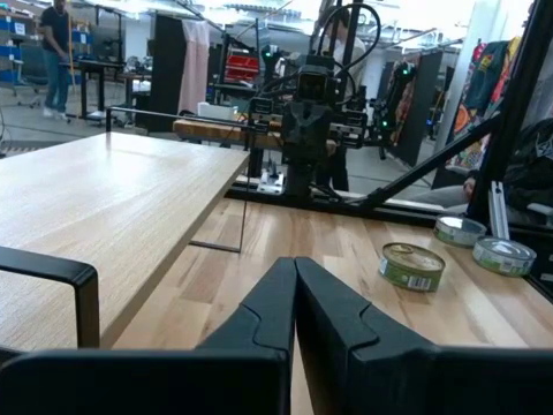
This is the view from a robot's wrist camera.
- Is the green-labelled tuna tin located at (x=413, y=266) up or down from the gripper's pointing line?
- Move down.
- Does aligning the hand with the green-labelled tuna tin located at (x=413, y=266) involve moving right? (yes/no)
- Yes
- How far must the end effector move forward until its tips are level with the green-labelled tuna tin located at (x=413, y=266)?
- Something like 13.5 inches.
